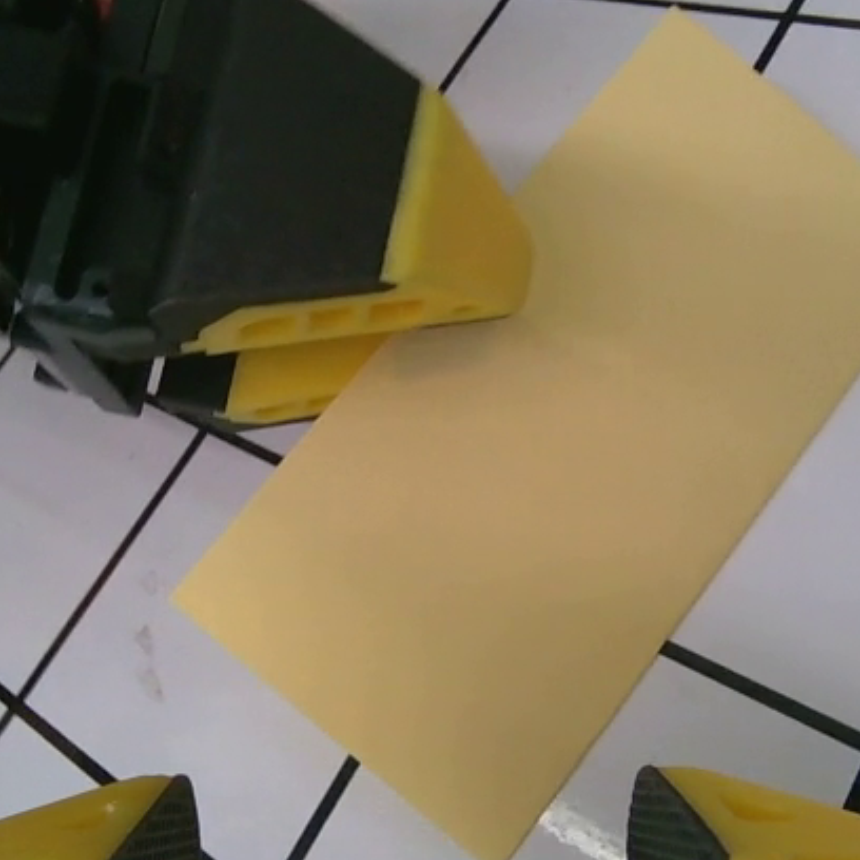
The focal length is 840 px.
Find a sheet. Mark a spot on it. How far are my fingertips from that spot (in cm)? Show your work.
Where the fingertips would meet: at (414, 815), depth ≈ 9.3 cm
Sheet: at (565, 500), depth ≈ 19.3 cm
Forward = object depth - fingertip depth = 19.3 - 9.3 = 10.0 cm
Right of the fingertips ≈ 3.7 cm
Down from the fingertips ≈ -3.6 cm
Distance = sqrt(forward^2 + right^2 + down^2) = sqrt(10.0^2 + 3.7^2 + (-3.6)^2) = 11.3 cm
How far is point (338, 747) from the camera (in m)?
0.208
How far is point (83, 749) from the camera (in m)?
0.229
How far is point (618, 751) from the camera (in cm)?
18.7
